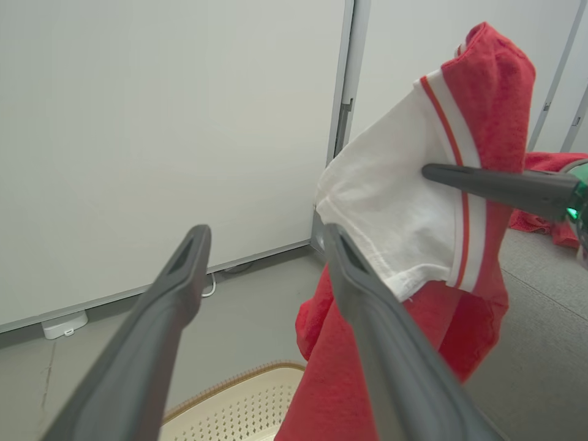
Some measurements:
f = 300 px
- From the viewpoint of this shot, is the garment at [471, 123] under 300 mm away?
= Yes
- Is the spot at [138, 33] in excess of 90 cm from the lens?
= No
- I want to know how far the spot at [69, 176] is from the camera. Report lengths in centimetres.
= 53.2
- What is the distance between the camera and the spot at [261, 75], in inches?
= 25.5
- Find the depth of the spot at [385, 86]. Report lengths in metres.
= 0.836
